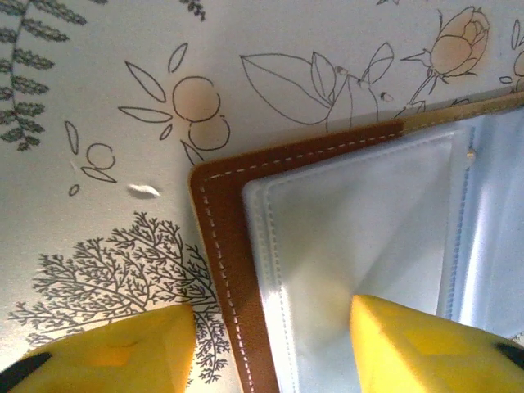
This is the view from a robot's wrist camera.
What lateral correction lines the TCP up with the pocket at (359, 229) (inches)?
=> Just about 0.9 in to the right.
